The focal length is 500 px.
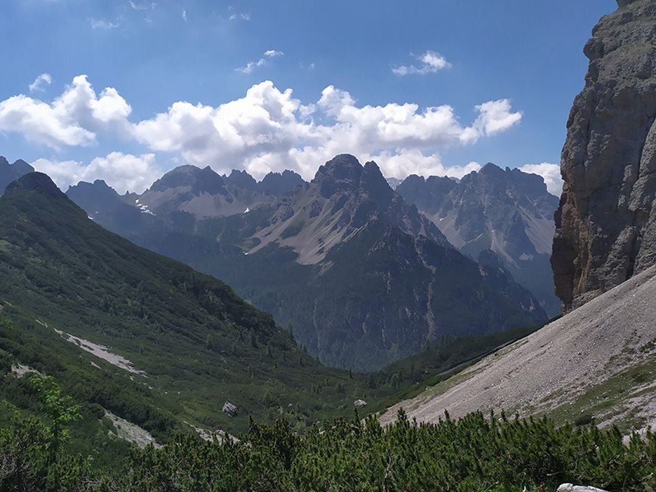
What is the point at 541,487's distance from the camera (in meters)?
17.8

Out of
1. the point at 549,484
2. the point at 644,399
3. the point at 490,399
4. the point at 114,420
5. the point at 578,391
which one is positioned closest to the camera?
the point at 549,484

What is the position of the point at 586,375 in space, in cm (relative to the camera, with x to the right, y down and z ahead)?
(2499, 1248, 4904)

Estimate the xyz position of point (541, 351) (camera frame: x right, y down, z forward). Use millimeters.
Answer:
(26828, 13170, 63413)

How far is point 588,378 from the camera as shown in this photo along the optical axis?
48100 millimetres

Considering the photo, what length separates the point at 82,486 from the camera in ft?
86.3

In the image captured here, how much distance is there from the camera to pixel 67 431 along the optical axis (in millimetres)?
38556

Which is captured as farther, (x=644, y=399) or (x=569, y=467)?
(x=644, y=399)

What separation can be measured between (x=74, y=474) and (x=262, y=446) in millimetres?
10219

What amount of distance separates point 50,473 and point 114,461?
2609 cm

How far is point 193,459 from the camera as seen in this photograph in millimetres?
24992

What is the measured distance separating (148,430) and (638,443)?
71.1m

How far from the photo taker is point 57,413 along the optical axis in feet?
124

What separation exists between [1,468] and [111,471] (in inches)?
242

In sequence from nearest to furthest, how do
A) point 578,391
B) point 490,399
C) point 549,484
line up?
point 549,484
point 578,391
point 490,399

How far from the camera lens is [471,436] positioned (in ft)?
73.3

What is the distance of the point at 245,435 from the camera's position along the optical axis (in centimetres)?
2853

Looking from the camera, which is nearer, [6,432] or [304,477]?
[304,477]

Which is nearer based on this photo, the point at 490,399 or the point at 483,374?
the point at 490,399

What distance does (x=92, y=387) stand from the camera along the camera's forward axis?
249 feet

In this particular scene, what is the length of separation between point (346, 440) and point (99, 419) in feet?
167

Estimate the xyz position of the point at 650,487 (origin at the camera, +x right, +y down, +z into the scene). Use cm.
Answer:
(1073, 803, 1695)

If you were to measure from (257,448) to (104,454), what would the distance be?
32.3 metres
